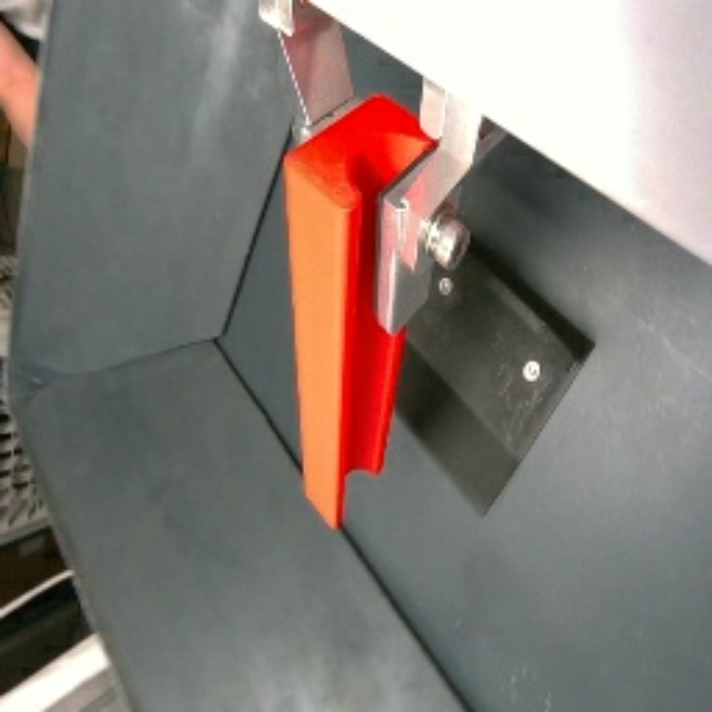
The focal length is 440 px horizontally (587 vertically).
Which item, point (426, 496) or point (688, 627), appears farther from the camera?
point (426, 496)

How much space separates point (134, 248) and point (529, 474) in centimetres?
39.8

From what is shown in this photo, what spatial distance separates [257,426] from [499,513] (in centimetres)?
24.4

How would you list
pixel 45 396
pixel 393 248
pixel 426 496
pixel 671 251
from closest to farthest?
pixel 393 248 → pixel 671 251 → pixel 426 496 → pixel 45 396

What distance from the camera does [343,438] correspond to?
0.566ft

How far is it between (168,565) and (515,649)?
0.305m

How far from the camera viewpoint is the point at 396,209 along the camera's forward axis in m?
0.104

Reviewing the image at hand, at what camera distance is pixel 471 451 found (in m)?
0.307

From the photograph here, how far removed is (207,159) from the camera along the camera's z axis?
406mm

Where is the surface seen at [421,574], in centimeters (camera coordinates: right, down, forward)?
(6.2, 13.8, 36.3)

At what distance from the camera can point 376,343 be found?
0.163 meters

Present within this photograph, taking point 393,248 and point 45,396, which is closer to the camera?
point 393,248

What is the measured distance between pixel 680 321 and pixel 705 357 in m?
0.019

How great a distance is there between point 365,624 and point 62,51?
0.451 meters

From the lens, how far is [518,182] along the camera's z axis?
29.5 centimetres

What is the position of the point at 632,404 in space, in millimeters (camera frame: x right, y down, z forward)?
(177, 23, 267)

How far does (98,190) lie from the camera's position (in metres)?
0.416

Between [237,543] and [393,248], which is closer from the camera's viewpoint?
[393,248]

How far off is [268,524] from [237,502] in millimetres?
36

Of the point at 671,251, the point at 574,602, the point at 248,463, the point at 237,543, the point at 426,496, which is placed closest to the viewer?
the point at 671,251

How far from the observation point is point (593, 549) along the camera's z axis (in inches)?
11.23

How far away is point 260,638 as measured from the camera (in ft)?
1.219

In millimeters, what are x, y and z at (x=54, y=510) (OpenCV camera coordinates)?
(-299, 118, 438)
